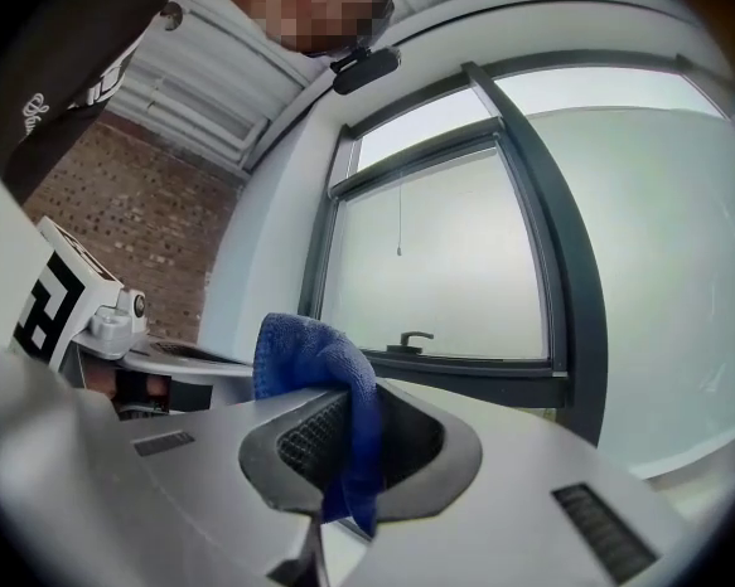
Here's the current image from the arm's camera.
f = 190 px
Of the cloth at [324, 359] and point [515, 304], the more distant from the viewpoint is point [515, 304].
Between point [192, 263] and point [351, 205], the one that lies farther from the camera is point [192, 263].
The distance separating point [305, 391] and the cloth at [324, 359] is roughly 0.02 metres.
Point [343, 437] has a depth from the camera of 0.09 metres.
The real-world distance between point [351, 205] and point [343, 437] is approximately 0.98 metres.
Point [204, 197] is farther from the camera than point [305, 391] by 1.25 metres.
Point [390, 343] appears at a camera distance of 0.63 metres.
